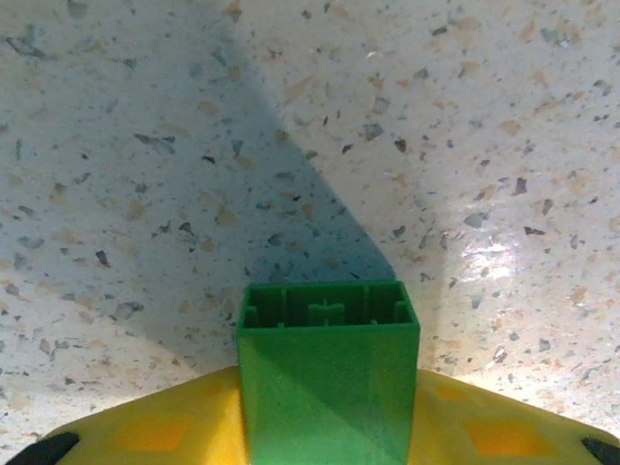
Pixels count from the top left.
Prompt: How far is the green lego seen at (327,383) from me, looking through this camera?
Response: Roughly 78mm

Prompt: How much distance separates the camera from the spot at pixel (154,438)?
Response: Roughly 70mm

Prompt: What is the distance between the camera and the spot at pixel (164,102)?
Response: Roughly 72mm

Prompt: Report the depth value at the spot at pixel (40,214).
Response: Roughly 80mm

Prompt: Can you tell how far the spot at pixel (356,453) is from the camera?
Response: Roughly 84mm

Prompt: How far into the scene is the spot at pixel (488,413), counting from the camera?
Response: Roughly 68mm

